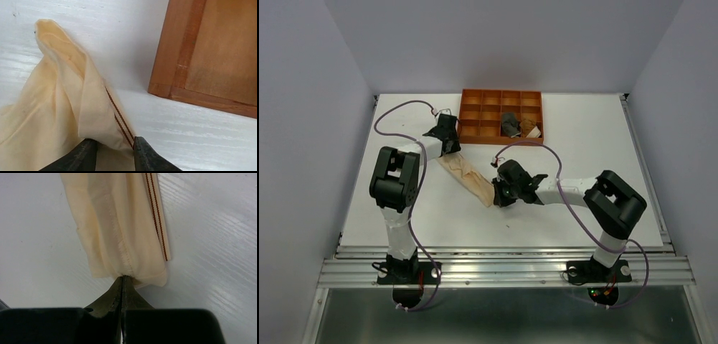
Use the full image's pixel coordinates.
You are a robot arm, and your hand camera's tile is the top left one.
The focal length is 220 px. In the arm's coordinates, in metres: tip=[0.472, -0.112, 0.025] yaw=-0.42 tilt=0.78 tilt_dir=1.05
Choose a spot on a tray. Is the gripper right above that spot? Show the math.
Tray: at (167, 62)
Where the gripper would land: (114, 140)
Offset right in the picture ≈ 0.029 m
Offset up in the picture ≈ 0.049 m
Picture right, in the arm's axes = (cos(yaw), sin(yaw)) = (cos(-0.42), sin(-0.42)) = (0.913, -0.408)
Picture up, in the arm's axes = (-sin(yaw), cos(yaw)) = (0.408, 0.913)
Move = offset right × picture right + offset up × picture up = 0.029 × (0.913, -0.408) + 0.049 × (0.408, 0.913) = (0.046, 0.033) m
Target = tip + move = (0.472, -0.112) + (0.046, 0.033) = (0.518, -0.079) m
Distance to move = √(0.046² + 0.033²) = 0.057 m
Lined up (within 0.02 m)? 0.057 ≥ 0.02, so no
